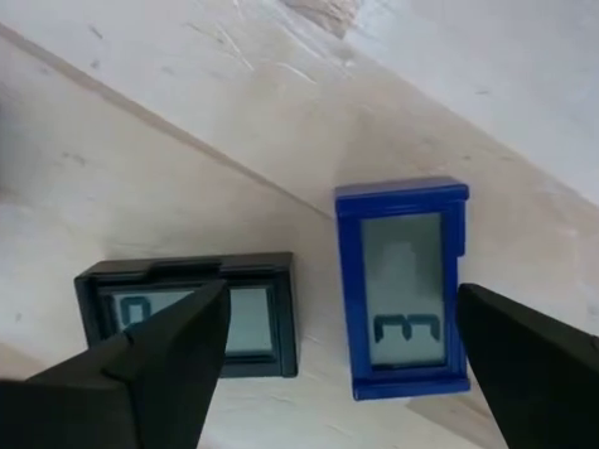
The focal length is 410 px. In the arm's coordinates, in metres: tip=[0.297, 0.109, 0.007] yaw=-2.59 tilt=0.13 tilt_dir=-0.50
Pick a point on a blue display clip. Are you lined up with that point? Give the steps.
Blue display clip: pixel (404, 290)
Going straight down, the gripper lands at: (345, 286)
Offset right in the picture ≈ 0.017 m
Offset up in the picture ≈ -0.002 m
Picture right, in the arm's axes = (cos(yaw), sin(yaw)) = (cos(-2.59), sin(-2.59)) = (-0.852, -0.524)
Picture up, in the arm's axes = (-sin(yaw), cos(yaw)) = (0.524, -0.852)
Move = offset right × picture right + offset up × picture up = 0.017 × (-0.852, -0.524) + (-0.002) × (0.524, -0.852) = (-0.016, -0.007) m
New position = tip + move = (0.297, 0.109) + (-0.016, -0.007) = (0.281, 0.102) m
Distance to move = √((-0.016)² + (-0.007)²) = 0.017 m
Lined up (within 0.02 m)? 0.017 < 0.02, so yes
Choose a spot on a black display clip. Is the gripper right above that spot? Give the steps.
Black display clip: pixel (250, 322)
Going straight down, the gripper lands at: (345, 286)
Offset right in the picture ≈ -0.028 m
Offset up in the picture ≈ -0.012 m
Picture right, in the arm's axes = (cos(yaw), sin(yaw)) = (cos(-2.59), sin(-2.59)) = (-0.852, -0.524)
Picture up, in the arm's axes = (-sin(yaw), cos(yaw)) = (0.524, -0.852)
Move = offset right × picture right + offset up × picture up = -0.028 × (-0.852, -0.524) + (-0.012) × (0.524, -0.852) = (0.018, 0.025) m
New position = tip + move = (0.297, 0.109) + (0.018, 0.025) = (0.315, 0.134) m
Distance to move = √(0.018² + 0.025²) = 0.031 m
Lined up (within 0.02 m)? 0.031 ≥ 0.02, so no
